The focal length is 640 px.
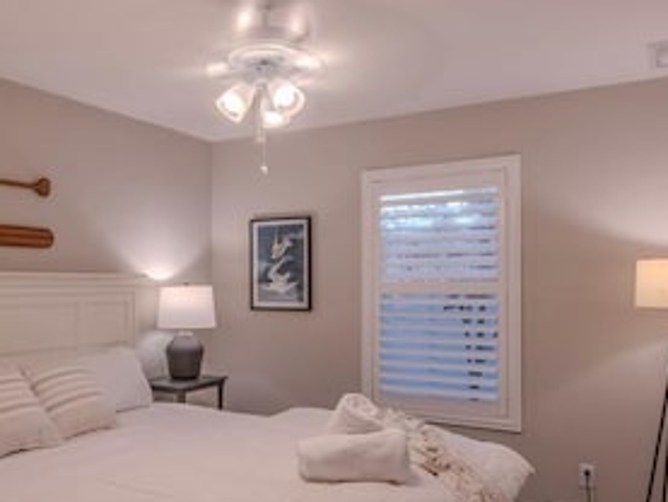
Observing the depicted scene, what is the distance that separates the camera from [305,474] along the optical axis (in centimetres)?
219

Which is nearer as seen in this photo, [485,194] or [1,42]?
[1,42]

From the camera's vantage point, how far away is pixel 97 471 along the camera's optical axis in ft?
7.27

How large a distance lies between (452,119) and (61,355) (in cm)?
271

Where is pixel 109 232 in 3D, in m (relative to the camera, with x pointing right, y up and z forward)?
(-1.45, 0.11, 4.02)

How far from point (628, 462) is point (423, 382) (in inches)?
46.4

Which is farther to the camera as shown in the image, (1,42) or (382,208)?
(382,208)

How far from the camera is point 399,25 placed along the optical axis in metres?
2.84

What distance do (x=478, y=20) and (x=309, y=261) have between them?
2076mm

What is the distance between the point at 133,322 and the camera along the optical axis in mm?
4079

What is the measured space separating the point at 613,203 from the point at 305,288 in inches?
76.4

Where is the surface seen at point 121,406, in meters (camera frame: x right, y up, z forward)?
(-1.20, -0.88, 3.45)

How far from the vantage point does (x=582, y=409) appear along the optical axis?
12.0 feet

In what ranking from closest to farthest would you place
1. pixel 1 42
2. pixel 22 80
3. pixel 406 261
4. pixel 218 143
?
pixel 1 42, pixel 22 80, pixel 406 261, pixel 218 143

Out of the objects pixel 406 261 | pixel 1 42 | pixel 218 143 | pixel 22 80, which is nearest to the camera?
pixel 1 42

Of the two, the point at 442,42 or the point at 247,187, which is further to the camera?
the point at 247,187

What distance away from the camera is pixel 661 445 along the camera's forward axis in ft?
11.4

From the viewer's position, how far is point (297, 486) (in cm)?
210

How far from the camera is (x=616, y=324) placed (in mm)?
3616

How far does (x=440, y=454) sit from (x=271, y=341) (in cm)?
227

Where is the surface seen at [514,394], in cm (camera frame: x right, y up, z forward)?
(103, -85, 380)

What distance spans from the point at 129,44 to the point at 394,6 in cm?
120

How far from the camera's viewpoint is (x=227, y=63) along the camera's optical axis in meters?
3.02
